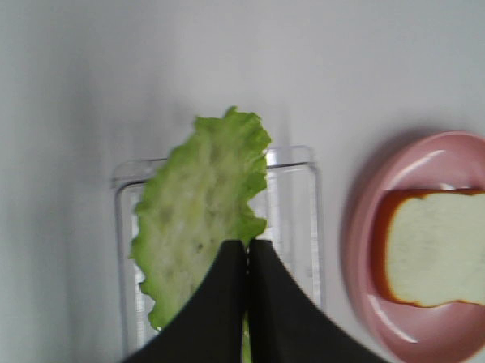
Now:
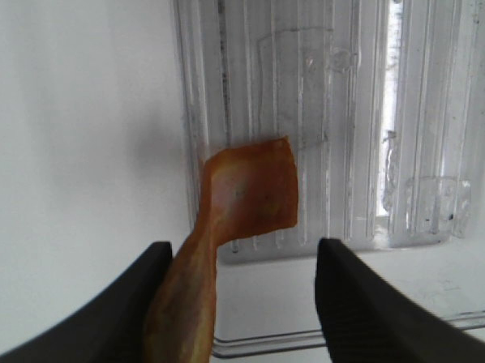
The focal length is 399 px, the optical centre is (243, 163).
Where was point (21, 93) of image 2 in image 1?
[19, 343]
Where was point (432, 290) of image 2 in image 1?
out of view
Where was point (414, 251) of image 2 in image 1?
out of view
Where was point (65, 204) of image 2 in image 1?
out of view
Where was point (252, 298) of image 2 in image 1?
out of view
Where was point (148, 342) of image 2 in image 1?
on the gripper
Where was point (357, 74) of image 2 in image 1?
hidden
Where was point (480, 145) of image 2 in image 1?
hidden
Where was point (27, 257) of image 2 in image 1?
out of view
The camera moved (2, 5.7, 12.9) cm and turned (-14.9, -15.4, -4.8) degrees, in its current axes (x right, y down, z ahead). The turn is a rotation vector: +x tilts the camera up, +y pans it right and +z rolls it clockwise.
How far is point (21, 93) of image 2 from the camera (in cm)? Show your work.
In image 1: (19, 343)
Lens distortion: small
With the camera's turn undone = (19, 343) rotated by (14.9, 15.4, 4.8) degrees = (147, 205)
Parallax in x = 147 - 21 = 126 px
Pixels from centre = 147 - 243 = -96 px
Depth = (focal length * move right - pixels from centre * move ahead) / parallax = (399 * 2 - (-96) * 12.9) / 126 = (798 - (-1238.4)) / 126 = 2036.4 / 126 = 16.2 cm
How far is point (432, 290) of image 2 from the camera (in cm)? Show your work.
In image 1: out of view, so can't triangulate
Depth: about 20.4 cm
